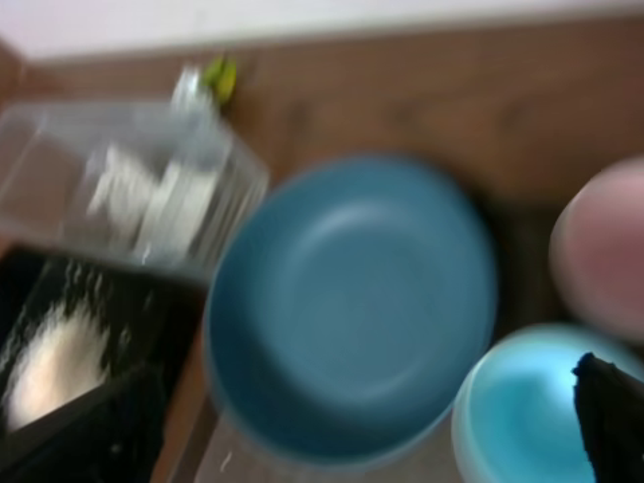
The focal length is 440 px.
(1) Which is at a greater distance from the camera, the point at 338,167 or the point at 439,440?
Solution: My answer is the point at 338,167.
(2) How far away does the point at 31,436 sit from the point where this was shot, in cm?
Solution: Maybe 6.7 centimetres.
(3) How far away from the viewer does the point at 321,251 sit, in cm?
Solution: Approximately 34.7 centimetres.
